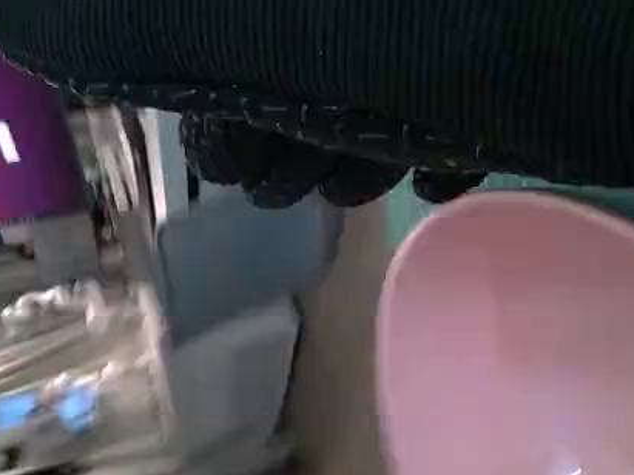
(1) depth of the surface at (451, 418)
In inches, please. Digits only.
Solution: 11.1
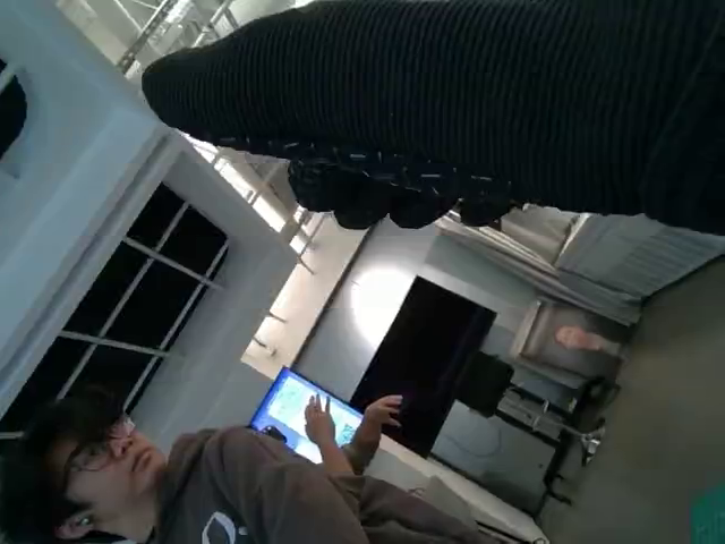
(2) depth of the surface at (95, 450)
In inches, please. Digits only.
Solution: 24.4
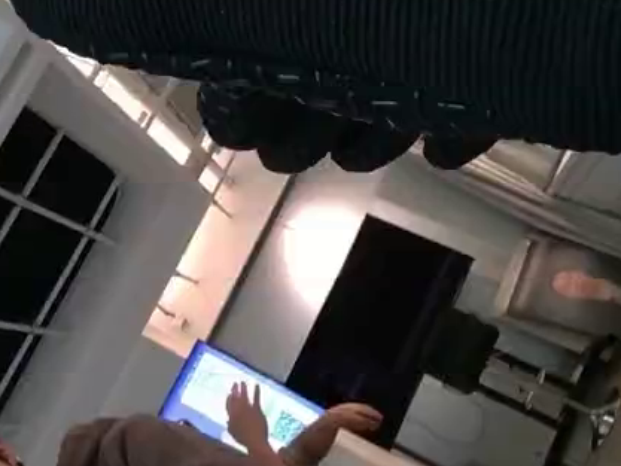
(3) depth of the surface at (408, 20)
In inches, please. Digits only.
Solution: 2.7
